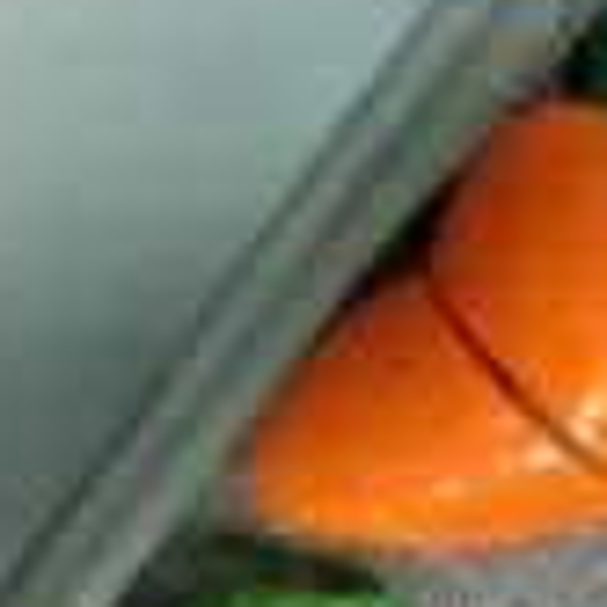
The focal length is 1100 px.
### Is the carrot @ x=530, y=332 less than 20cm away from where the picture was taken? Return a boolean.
true

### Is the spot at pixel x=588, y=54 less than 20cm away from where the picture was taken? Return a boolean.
true

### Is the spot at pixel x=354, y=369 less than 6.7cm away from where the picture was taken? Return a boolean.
false

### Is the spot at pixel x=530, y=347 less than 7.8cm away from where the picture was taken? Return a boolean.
false

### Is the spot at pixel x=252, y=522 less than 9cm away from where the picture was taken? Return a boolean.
false

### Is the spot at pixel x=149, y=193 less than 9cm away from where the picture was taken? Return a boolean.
false

